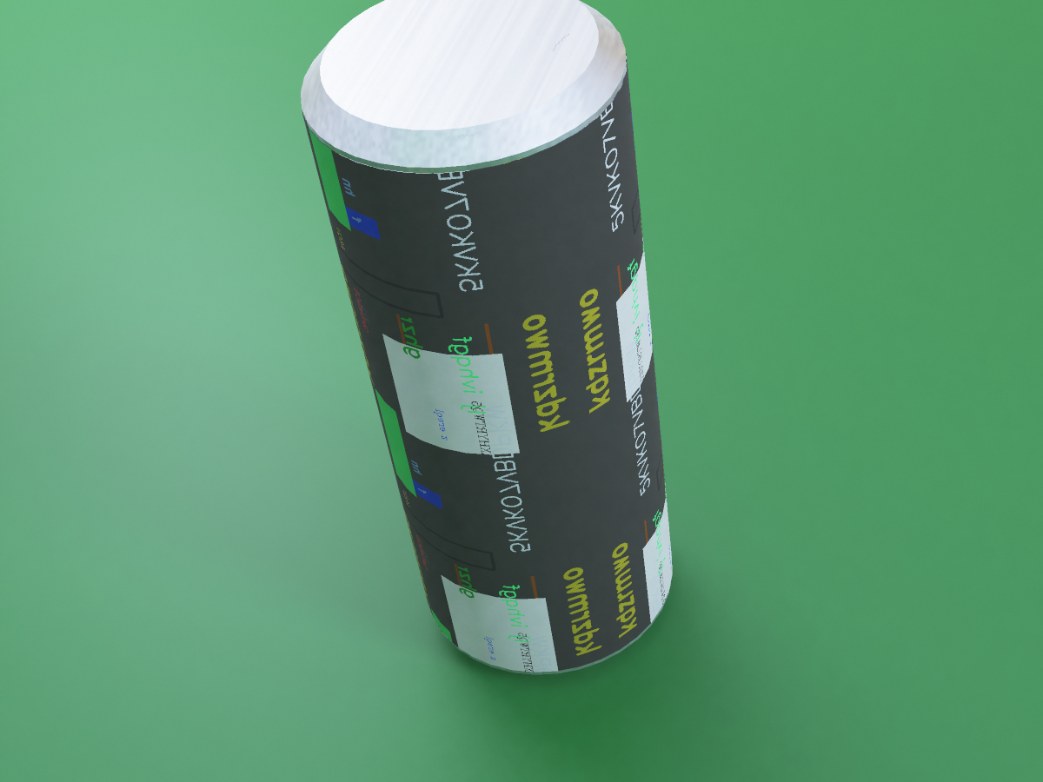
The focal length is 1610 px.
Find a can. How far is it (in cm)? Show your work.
Pixel: (503, 314)
Opposite edges: (362, 346), (649, 320)
Apparent span = √((649 − 362)² + (346 − 320)²) = 288 px
True span ≈ 5.1 cm
Depth = focal length × true span / apparent span = 1610 × 5.1 / 288 = 28.5 cm
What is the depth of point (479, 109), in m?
0.243
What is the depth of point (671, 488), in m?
0.364
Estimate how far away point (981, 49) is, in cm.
47.7
